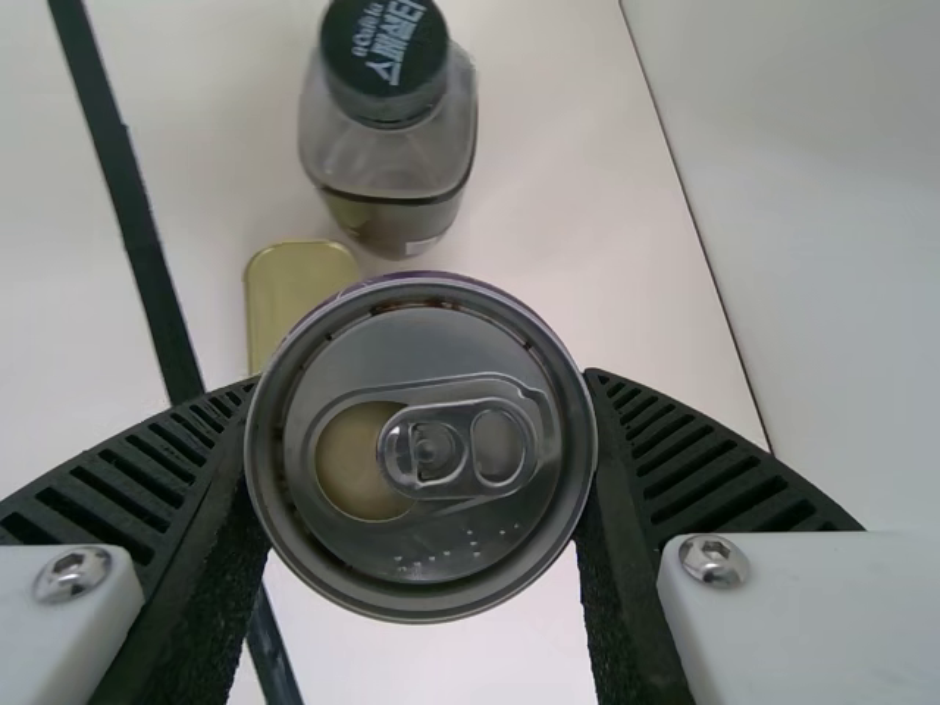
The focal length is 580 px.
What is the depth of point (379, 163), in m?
0.200
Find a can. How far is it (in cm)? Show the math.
Position in the image: (428, 357)
Edge pixels: (244, 447), (595, 447)
Apparent span = 595 − 244 = 351 px
Real span ≈ 5.5 cm
Depth = focal length × real span ÷ apparent span = 580 × 5.5 ÷ 351 = 9.1 cm
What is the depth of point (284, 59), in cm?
33.1
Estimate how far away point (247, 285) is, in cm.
27.4
